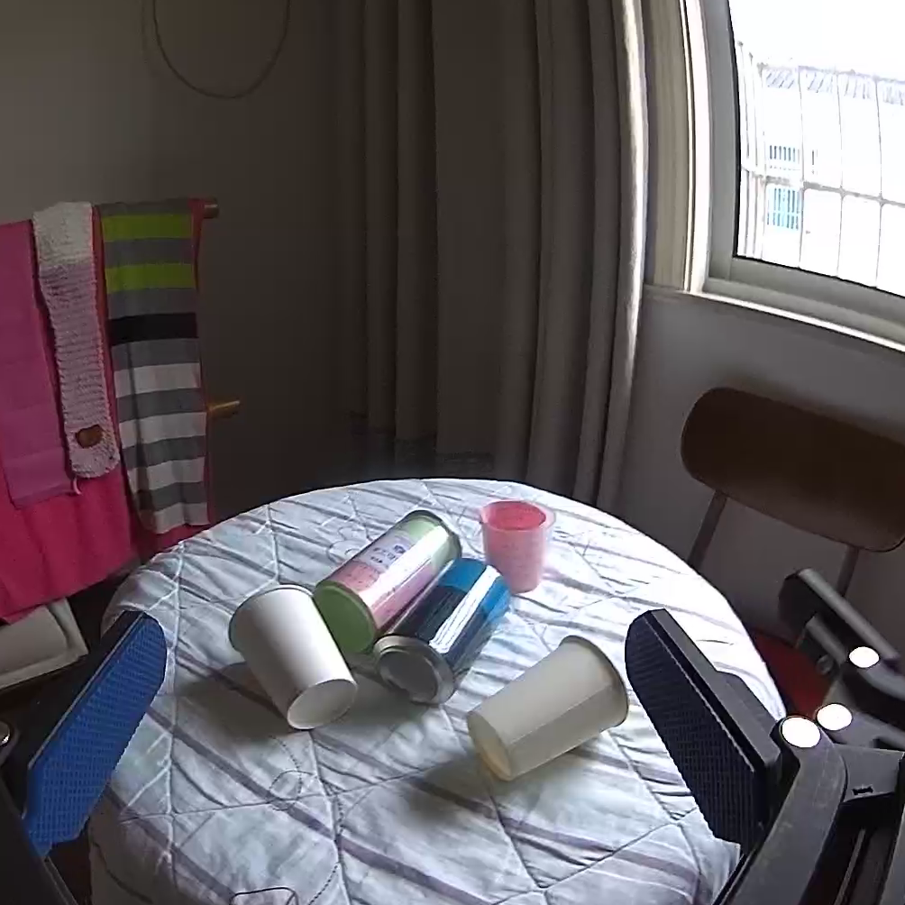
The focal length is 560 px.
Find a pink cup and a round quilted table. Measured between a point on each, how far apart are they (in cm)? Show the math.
Pink cup: pixel (517, 541), depth: about 47.5 cm
Round quilted table: pixel (421, 845), depth: about 26.4 cm
Gap across the image: about 17.7 cm
Depth gap = 47.5 - 26.4 = 21.1 cm
Total distance = sqrt(gap across the image^2 + depth gap^2) = sqrt(17.7^2 + 21.1^2) = 27.5 cm
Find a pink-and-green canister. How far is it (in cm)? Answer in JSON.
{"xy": [392, 568], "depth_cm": 43.4}
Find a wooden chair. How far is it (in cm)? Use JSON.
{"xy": [800, 474], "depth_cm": 72.3}
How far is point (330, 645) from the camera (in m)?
0.368
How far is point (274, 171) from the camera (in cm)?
144.9
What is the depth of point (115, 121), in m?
1.120
